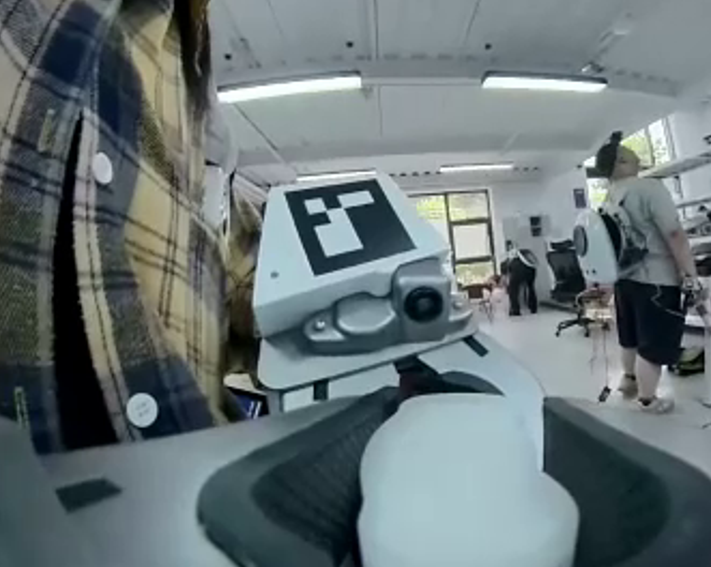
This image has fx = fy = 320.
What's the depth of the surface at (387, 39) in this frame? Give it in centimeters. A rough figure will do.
214 centimeters
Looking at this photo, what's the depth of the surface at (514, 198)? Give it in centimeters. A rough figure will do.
471 centimeters
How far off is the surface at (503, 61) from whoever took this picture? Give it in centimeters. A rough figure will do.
226 centimeters
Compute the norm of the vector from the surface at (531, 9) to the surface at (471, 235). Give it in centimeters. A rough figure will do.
368 centimeters
